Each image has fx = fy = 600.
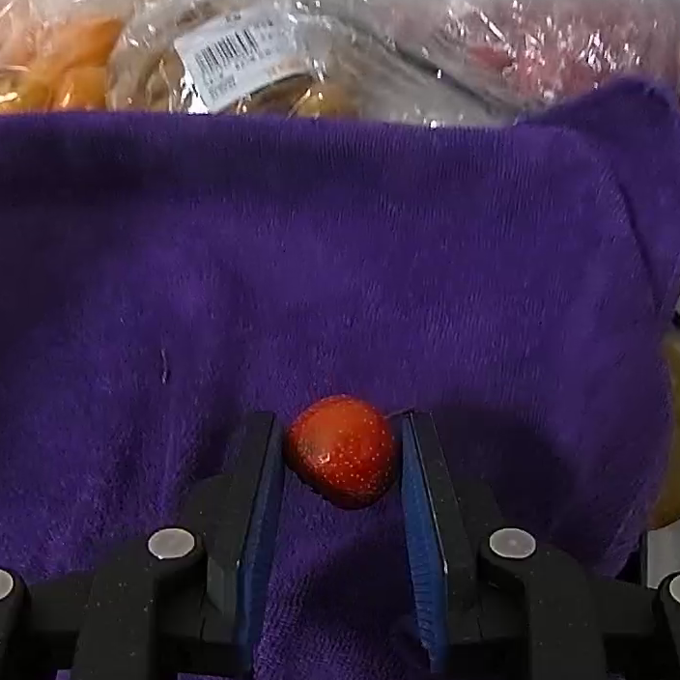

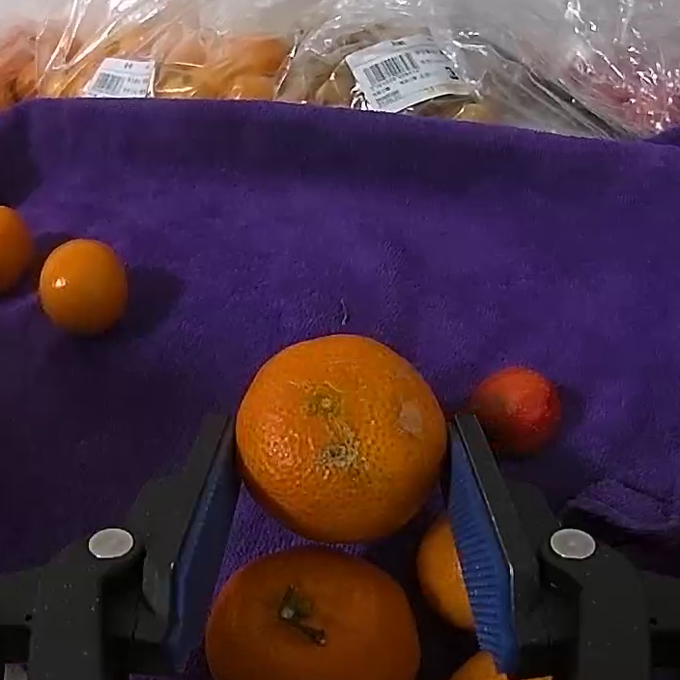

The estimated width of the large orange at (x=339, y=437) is 39 millimeters.
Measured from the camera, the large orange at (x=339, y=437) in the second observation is 100 millimeters away.
